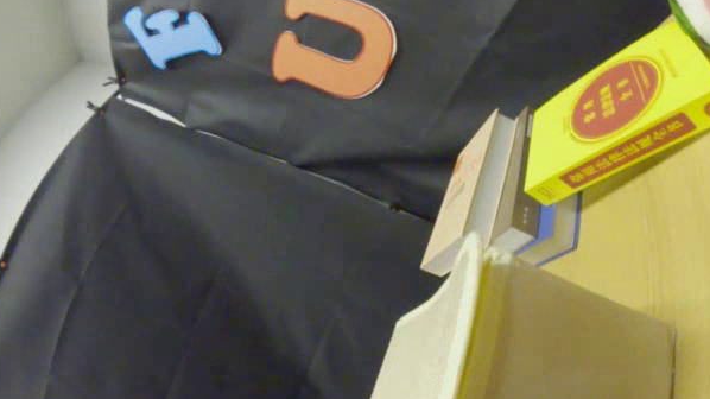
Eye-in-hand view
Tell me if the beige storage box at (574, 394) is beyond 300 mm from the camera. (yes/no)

No

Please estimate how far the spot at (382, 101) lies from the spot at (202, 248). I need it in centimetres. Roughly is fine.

Estimated: 67 cm.

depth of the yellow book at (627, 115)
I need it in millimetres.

Its depth is about 304 mm.

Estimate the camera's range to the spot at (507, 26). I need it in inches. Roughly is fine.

About 24 in.

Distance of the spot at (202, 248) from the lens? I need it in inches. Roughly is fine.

The depth is 41 in.

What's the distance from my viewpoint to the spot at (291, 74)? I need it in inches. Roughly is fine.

It's 38 in away.

